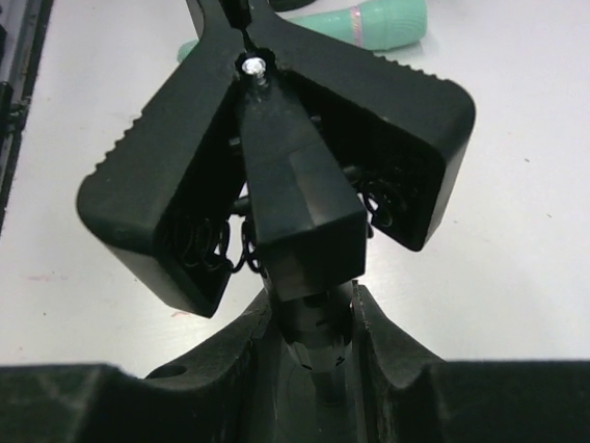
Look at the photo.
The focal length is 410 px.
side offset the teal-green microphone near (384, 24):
5 centimeters to the right
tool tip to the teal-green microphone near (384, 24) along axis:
30 centimeters
